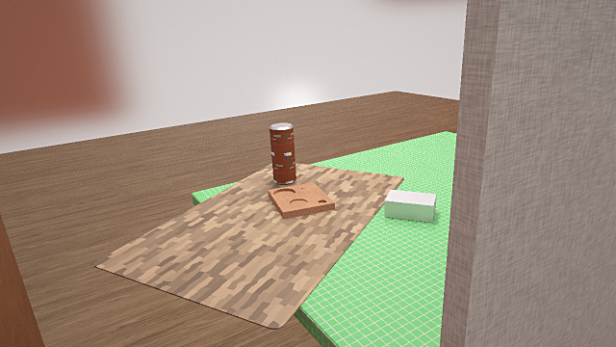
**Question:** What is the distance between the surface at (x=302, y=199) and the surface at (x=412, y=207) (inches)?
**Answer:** 8.5

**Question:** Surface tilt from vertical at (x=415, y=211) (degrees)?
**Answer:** 0

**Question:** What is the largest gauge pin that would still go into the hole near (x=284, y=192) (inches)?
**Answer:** 1.8

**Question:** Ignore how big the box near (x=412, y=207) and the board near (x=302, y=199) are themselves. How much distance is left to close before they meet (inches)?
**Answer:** 3.8

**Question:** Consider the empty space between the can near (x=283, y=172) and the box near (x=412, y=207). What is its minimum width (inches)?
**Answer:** 9.3

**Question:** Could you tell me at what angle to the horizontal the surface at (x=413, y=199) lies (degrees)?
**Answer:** 2

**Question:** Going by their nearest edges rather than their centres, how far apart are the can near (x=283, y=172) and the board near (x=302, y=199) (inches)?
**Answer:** 1.6

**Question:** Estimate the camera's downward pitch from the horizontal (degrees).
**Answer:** 20

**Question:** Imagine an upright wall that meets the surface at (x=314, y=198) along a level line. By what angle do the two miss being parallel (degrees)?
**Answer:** 89

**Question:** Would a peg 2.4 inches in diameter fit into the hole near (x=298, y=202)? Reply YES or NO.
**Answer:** NO

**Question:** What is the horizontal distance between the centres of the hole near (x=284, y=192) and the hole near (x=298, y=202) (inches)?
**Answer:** 2.4

